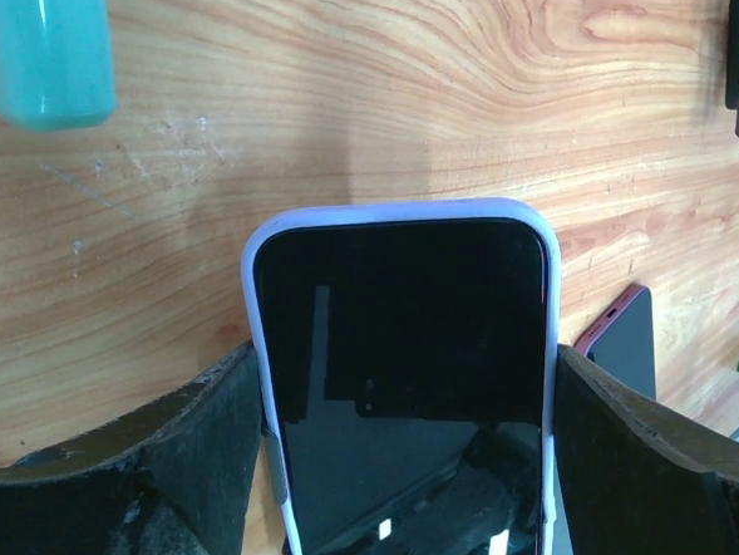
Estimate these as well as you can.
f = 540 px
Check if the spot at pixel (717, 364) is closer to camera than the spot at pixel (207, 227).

No

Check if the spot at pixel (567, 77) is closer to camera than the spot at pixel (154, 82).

No

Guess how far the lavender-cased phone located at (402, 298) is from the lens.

5.0 inches

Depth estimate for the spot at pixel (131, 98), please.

4.9 inches

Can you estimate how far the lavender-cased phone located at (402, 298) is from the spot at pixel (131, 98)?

2.9 inches

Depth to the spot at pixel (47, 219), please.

4.8 inches

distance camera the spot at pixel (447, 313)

5.1 inches

